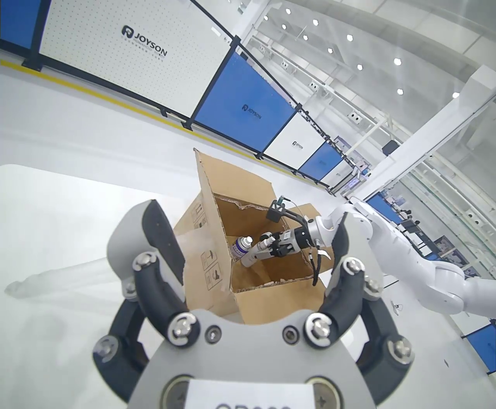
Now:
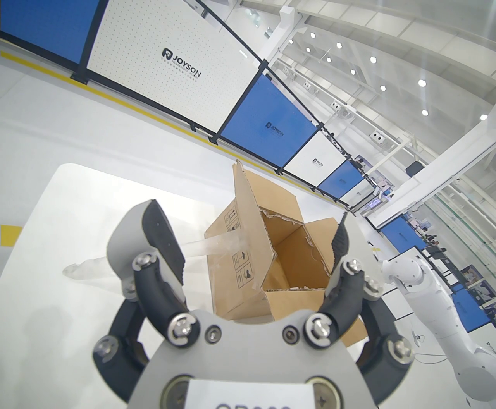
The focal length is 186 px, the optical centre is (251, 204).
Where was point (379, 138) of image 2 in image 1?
[357, 118]
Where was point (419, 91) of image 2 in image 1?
[395, 70]
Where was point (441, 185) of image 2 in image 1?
[415, 163]
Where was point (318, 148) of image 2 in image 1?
[297, 130]
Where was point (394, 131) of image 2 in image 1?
[371, 111]
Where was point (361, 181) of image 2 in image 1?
[340, 161]
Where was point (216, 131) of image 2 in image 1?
[189, 115]
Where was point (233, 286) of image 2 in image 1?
[203, 287]
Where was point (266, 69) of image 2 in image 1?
[238, 46]
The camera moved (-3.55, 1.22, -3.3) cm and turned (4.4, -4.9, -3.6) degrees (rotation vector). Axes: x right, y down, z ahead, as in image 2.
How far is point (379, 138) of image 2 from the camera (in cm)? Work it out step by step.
In image 1: (357, 118)
Lens distortion: small
With the camera's turn undone = (357, 118) rotated by (-4.4, 4.9, 3.6) degrees = (380, 138)
Disparity in x = 380 - 379 = 1 px, too small to triangulate
Depth ≈ 593.2 cm
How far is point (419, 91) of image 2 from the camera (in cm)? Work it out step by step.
In image 1: (395, 70)
Lens distortion: too large to triangulate
Depth ≈ 466.3 cm
